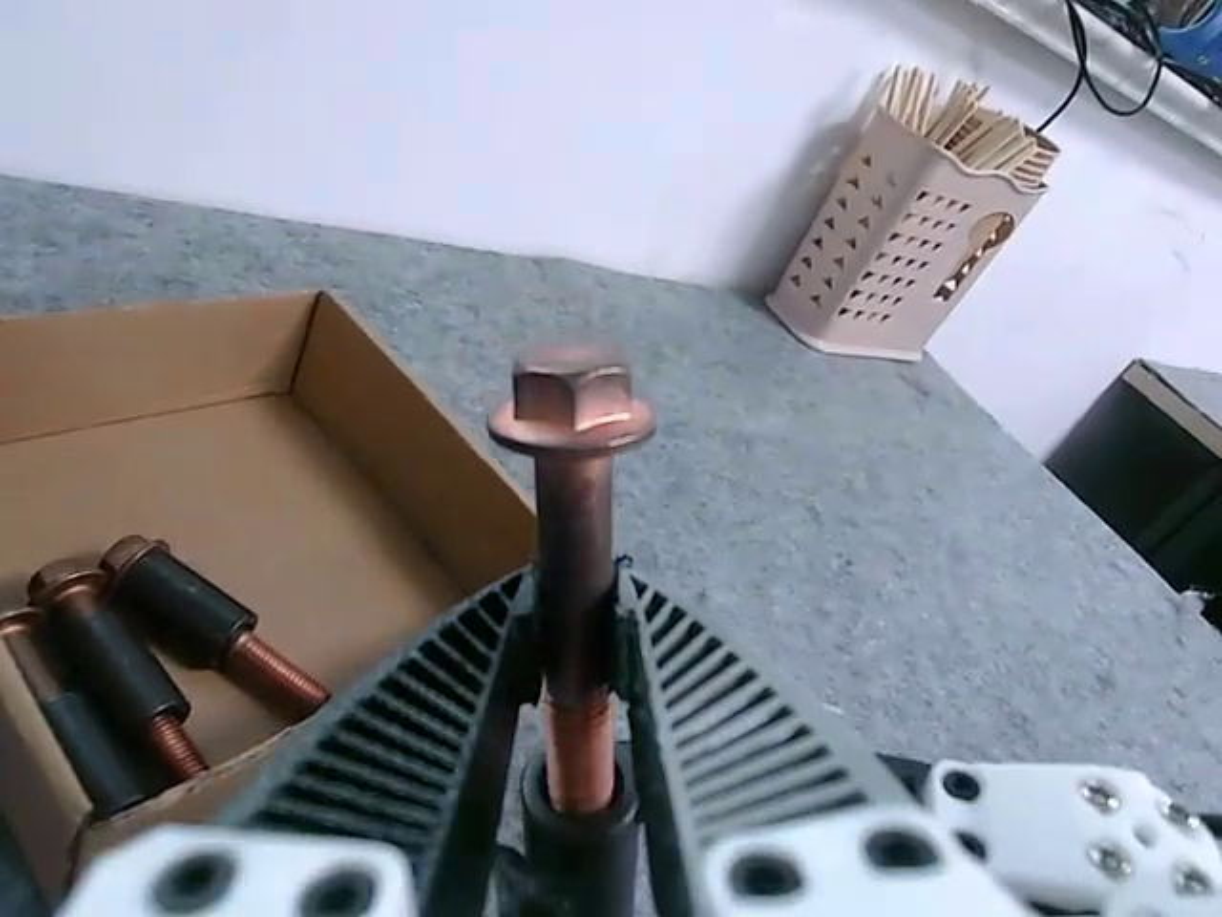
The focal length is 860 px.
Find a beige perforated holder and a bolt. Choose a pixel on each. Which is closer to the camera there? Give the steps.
Beige perforated holder: at (917, 241), depth ≈ 60.1 cm
Bolt: at (573, 518), depth ≈ 11.4 cm
Compare the depths: 11.4 < 60.1
Closer to the camera: bolt
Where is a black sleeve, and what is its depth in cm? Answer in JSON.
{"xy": [573, 841], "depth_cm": 12.6}
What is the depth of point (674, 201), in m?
0.57
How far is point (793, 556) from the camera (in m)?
0.42
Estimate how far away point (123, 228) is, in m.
0.40
